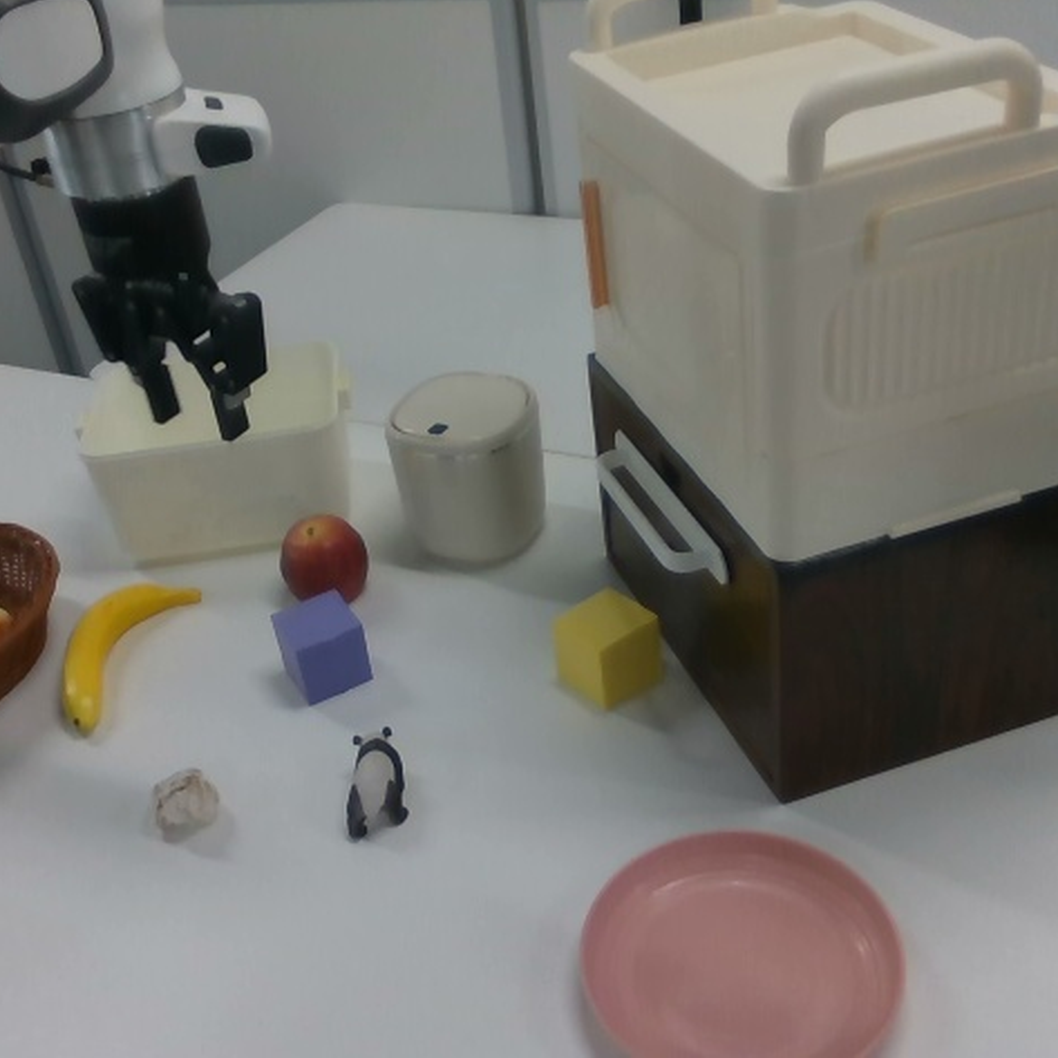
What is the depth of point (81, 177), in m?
0.78
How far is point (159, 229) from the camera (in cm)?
80.3
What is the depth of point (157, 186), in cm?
79.8
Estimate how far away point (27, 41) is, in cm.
67.4
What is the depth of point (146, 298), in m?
0.85
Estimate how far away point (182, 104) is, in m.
0.79
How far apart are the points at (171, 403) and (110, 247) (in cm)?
14.9
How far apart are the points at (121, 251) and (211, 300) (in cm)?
6.0
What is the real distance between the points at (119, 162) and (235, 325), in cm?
11.6
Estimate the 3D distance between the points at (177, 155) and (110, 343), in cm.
16.7
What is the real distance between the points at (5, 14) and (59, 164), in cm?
12.7
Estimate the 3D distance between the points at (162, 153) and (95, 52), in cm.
7.7
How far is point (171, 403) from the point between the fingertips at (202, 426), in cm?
3.2
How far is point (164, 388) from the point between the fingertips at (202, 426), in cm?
3.8
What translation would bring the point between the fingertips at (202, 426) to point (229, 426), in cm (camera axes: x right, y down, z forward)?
2.4, 0.2, -3.1
